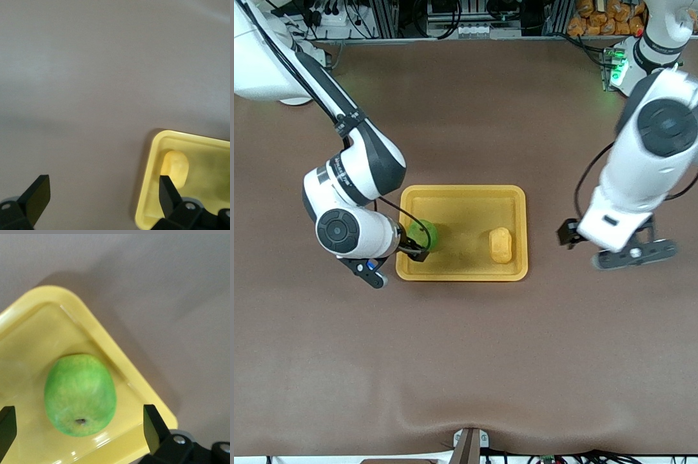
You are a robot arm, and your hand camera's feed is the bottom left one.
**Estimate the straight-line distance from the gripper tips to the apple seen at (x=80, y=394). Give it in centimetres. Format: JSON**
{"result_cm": 3.5}

